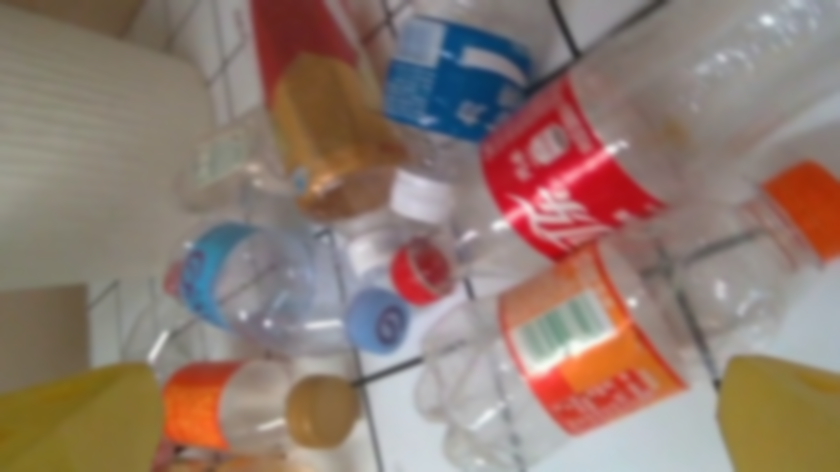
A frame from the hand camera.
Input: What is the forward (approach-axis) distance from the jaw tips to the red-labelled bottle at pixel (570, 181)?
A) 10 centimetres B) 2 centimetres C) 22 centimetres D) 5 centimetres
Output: A)
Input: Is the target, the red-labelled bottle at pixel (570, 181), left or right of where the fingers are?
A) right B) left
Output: A)
